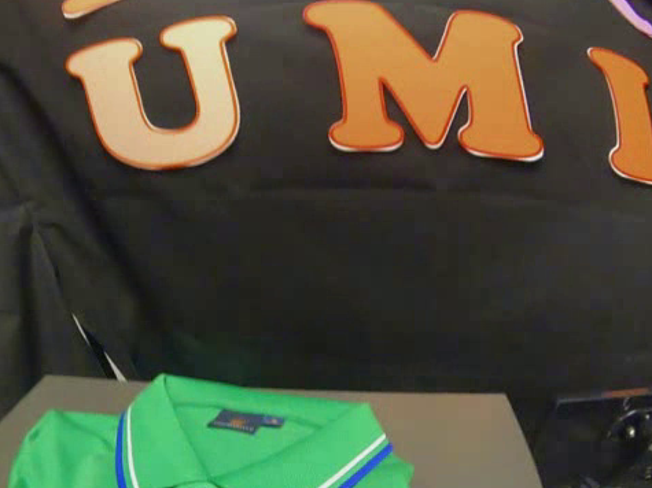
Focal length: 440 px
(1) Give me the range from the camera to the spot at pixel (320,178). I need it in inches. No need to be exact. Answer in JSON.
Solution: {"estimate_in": 31}
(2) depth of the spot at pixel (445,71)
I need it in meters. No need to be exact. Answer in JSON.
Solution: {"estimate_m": 0.69}
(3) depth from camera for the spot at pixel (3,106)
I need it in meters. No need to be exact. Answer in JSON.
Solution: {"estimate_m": 0.67}
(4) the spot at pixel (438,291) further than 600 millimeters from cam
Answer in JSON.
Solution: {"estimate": true}
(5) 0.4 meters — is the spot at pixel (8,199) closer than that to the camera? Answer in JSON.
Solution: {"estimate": false}
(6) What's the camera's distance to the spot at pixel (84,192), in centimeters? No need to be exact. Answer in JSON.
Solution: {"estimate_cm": 80}
